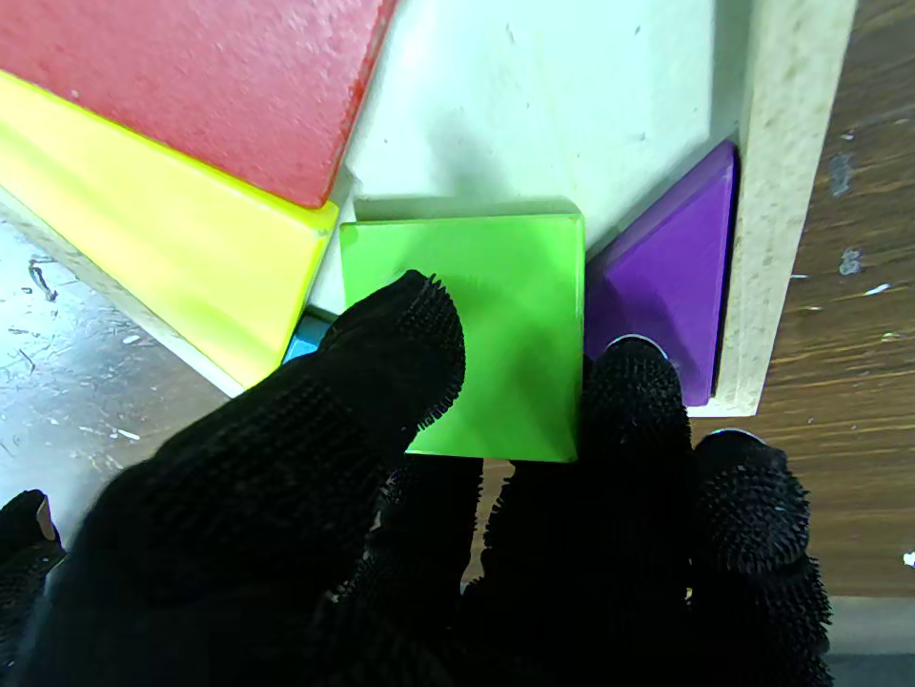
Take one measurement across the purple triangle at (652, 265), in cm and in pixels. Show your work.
True span: about 2.5 cm
Opposite edges: (593, 259), (729, 275)
Span in pixels = sqrt((729 - 593)^2 + (275 - 259)^2) = 137 px
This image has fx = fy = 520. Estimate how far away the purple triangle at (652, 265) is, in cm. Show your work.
Depth = focal length * true span / span in pixels = 520 * 2.5 / 137 = 9.5 cm
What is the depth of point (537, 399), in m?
0.111
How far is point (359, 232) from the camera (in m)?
0.103
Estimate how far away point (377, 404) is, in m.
0.070
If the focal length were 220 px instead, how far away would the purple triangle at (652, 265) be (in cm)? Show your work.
Depth = focal length * true span / span in pixels = 220 * 2.5 / 137 = 4.0 cm
